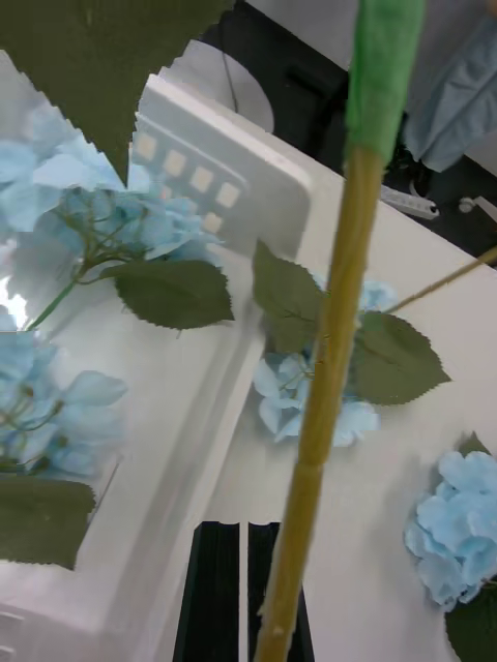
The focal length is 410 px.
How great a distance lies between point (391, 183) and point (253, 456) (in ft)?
5.527

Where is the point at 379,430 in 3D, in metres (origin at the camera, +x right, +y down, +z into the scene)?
(0.137, 0.102, 0.416)

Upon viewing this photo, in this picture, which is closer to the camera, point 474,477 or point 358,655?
point 358,655

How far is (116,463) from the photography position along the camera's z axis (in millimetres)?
300

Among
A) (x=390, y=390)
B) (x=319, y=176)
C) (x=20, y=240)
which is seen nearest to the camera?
(x=20, y=240)

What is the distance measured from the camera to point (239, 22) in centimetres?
165.1

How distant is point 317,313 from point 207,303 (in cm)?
9.8

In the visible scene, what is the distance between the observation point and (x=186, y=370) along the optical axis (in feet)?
1.128

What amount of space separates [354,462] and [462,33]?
1883 mm

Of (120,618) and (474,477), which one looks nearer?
(120,618)

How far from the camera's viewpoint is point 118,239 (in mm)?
286

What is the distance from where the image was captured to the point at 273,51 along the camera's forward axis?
5.512 ft

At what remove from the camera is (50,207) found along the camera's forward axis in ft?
0.809

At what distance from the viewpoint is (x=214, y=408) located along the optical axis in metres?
0.336

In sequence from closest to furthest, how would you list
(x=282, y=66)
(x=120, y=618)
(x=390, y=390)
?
(x=120, y=618) < (x=390, y=390) < (x=282, y=66)

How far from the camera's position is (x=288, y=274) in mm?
374

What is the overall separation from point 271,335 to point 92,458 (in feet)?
0.556

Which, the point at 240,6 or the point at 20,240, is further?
the point at 240,6

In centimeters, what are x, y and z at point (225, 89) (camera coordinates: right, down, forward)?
(-7.5, -86.8, 144.3)

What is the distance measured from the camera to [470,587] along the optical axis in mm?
343

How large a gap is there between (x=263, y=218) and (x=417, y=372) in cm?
20.4

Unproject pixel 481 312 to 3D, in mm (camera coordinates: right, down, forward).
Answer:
(315, -25, 539)
